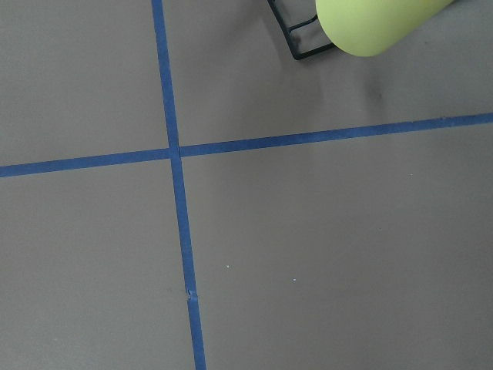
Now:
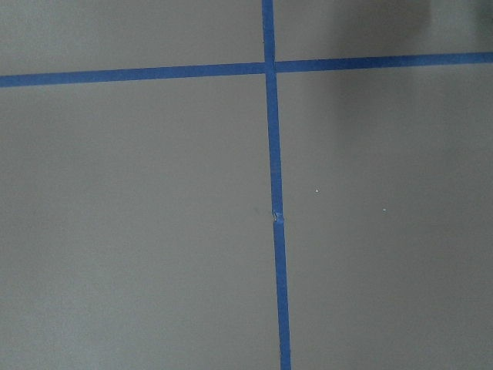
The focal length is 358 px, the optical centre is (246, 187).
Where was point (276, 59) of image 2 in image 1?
[180, 144]
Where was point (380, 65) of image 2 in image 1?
[279, 144]
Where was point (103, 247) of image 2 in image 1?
[19, 338]
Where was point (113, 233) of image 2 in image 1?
[28, 323]
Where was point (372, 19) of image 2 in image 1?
[268, 102]
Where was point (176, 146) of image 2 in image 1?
[87, 233]
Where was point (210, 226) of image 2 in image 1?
[125, 309]
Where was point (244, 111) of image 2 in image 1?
[152, 195]
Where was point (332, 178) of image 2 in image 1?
[242, 253]
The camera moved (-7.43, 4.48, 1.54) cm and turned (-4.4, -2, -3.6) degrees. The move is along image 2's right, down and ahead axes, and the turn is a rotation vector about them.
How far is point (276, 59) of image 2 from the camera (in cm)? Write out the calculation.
Same point in image 1: (180, 144)
Lens distortion: small
Corrected for the turn = (180, 144) rotated by (4.4, 2, 3.6) degrees = (196, 112)
Shift in x = 196 - 276 = -80 px
Pixels from centre = 196 - 246 = -50 px
Depth = (focal length * move right - pixels from centre * move ahead) / shift = (358 * (-7.43) - (-50) * 1.54) / (-80) = (-2659.94 - (-77)) / (-80) = -2582.94 / (-80) = 32.3 cm
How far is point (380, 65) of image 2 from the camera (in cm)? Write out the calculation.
Same point in image 1: (279, 144)
Lens distortion: small
Corrected for the turn = (279, 144) rotated by (4.4, 2, 3.6) degrees = (296, 118)
Shift in x = 296 - 380 = -84 px
Pixels from centre = 296 - 246 = 50 px
Depth = (focal length * move right - pixels from centre * move ahead) / shift = (358 * (-7.43) - 50 * 1.54) / (-84) = (-2659.94 - 77) / (-84) = -2736.94 / (-84) = 32.6 cm
